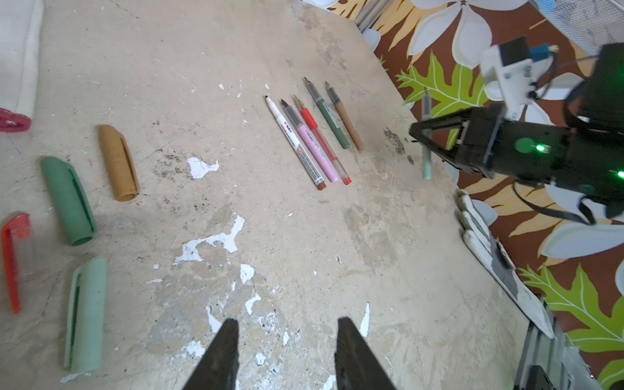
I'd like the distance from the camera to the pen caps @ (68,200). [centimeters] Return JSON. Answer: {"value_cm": 16.0}
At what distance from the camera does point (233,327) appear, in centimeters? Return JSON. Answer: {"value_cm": 8.9}
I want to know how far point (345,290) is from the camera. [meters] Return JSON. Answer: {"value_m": 0.291}
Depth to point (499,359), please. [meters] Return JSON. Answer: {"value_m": 0.423}
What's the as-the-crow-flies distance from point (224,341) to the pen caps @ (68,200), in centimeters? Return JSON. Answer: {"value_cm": 15.5}
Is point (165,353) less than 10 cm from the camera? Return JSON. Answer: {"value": false}
